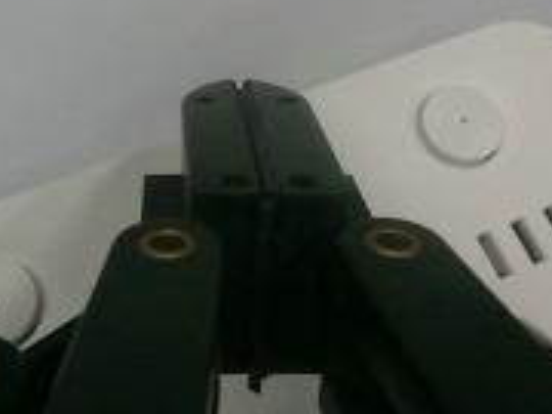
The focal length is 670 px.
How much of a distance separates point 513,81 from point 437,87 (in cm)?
1.4

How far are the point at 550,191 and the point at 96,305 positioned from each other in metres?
0.09

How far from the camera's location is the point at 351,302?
7.4 centimetres

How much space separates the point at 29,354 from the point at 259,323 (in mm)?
29

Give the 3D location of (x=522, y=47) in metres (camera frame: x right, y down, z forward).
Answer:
(0.045, -0.029, 0.127)

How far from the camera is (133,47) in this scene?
0.505 feet

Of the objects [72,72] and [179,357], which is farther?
[72,72]

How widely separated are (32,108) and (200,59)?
41mm

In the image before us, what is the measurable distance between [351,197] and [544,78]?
0.203 feet

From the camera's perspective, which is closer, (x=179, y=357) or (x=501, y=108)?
(x=179, y=357)

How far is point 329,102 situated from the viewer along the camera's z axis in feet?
0.39

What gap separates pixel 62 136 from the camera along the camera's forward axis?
145 millimetres

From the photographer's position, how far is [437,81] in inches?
4.84

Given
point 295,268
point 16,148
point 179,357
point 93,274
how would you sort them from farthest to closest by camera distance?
point 16,148, point 93,274, point 295,268, point 179,357

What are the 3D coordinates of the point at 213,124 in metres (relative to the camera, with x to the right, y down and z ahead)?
(-0.009, -0.012, 0.094)

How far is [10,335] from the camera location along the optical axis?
0.10 m

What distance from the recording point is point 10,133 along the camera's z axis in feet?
0.47

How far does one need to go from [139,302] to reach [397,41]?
0.12 m

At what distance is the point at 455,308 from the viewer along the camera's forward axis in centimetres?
6.8

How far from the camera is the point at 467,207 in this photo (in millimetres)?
116

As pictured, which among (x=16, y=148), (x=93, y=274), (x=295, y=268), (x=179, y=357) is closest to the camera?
(x=179, y=357)

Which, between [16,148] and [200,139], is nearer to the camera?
[200,139]

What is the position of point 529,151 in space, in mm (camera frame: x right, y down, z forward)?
(43, -10, 120)
